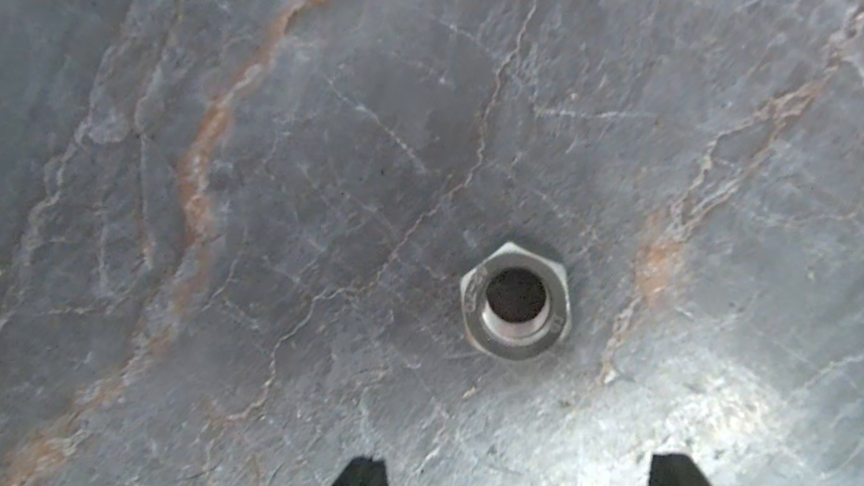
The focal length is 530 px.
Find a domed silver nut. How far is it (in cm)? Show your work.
Position in the image: (514, 289)
Opposite edges: (508, 242), (521, 359)
Size in pixels = sqrt((521 - 508)^2 + (359 - 242)^2) = 118 px
Real size: about 2.7 cm
Depth = focal length * real size / size in pixels = 530 * 2.7 / 118 = 12.1 cm
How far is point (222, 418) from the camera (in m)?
0.134
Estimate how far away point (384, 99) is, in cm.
12.5
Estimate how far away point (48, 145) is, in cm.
12.8
